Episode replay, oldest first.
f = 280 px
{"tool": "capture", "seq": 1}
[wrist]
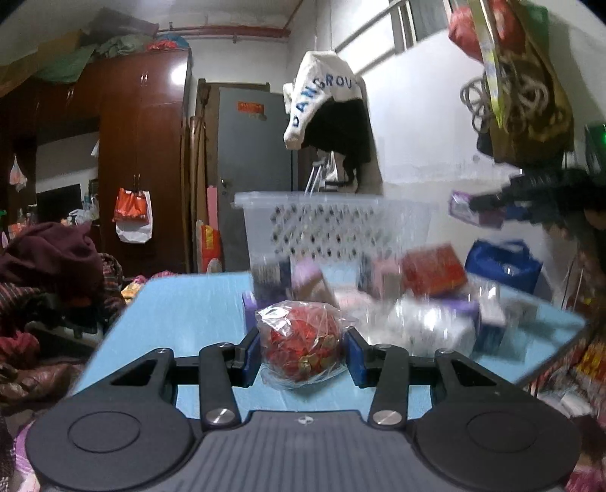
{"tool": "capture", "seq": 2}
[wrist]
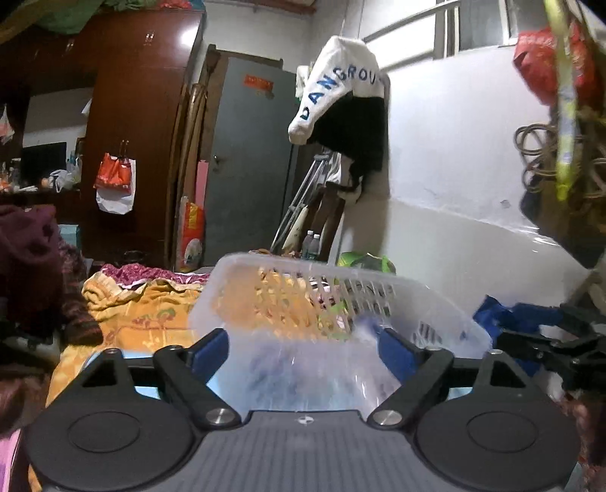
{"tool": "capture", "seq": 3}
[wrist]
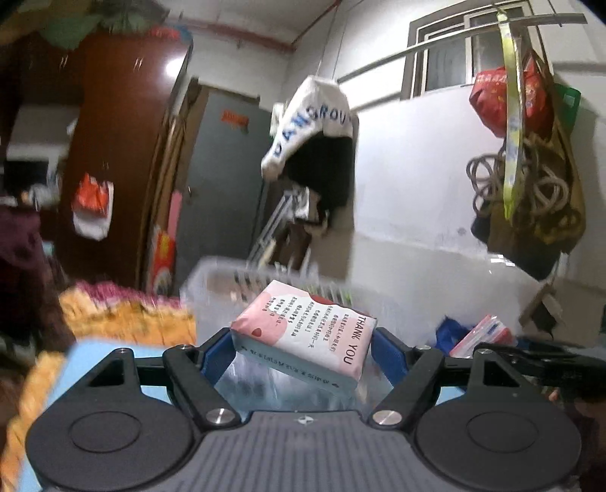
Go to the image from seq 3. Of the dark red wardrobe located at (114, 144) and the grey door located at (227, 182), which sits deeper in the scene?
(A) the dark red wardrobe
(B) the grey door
B
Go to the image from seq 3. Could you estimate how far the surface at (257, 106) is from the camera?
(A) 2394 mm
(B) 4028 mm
A
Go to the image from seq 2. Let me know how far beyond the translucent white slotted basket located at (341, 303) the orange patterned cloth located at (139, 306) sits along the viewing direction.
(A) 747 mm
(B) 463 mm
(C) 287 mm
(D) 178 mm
B
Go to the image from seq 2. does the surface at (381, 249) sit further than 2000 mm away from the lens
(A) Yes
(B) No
B
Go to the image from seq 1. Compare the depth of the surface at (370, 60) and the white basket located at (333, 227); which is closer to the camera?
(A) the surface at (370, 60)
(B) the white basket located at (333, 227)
B
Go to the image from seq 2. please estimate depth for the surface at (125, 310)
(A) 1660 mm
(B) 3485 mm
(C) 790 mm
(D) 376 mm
C
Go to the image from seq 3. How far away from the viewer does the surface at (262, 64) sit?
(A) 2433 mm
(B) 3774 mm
A
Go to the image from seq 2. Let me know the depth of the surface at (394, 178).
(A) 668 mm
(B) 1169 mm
B
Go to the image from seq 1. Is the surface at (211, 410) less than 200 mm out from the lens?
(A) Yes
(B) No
A
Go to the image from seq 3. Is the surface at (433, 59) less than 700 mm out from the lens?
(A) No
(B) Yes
A
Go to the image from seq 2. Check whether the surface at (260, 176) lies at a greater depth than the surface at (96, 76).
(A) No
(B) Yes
B
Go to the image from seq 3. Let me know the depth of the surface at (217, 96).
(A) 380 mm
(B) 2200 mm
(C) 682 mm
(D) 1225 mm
B
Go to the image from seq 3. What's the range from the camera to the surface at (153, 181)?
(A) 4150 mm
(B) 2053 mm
B
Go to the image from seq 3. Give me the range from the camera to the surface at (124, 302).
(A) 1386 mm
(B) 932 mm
B
